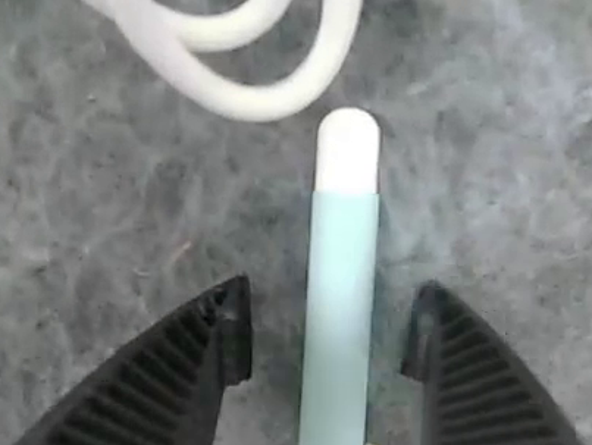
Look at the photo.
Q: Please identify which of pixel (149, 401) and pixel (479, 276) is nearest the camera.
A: pixel (149, 401)
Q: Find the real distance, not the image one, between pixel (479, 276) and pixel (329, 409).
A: 0.04 meters
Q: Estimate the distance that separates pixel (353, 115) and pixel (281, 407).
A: 0.06 meters
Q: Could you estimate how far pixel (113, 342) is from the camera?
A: 0.13 meters
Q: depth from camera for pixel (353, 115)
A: 0.13 meters
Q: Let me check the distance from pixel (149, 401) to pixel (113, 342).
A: 0.04 meters
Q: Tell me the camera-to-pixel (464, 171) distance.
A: 0.13 meters
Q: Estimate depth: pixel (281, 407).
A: 0.13 meters
